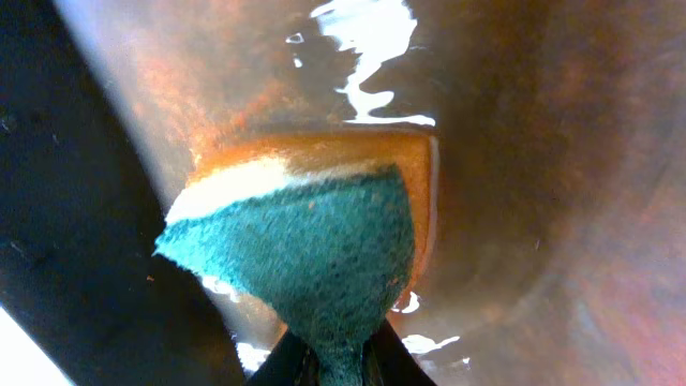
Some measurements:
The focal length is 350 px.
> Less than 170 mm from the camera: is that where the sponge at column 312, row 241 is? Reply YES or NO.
YES
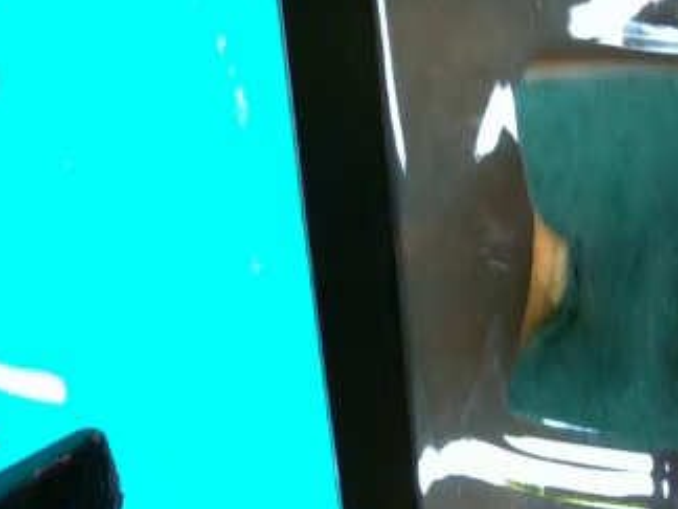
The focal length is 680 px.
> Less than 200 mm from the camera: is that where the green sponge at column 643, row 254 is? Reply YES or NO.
YES
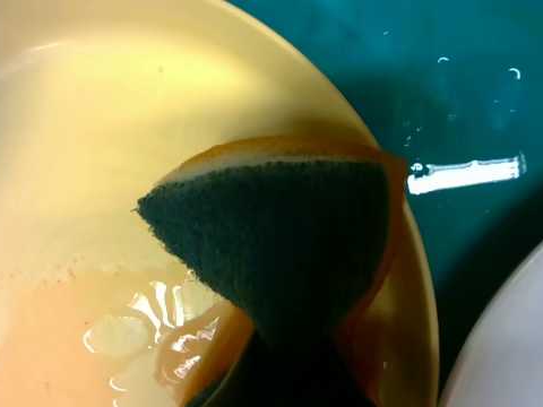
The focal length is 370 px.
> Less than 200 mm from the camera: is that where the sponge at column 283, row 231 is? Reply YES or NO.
YES
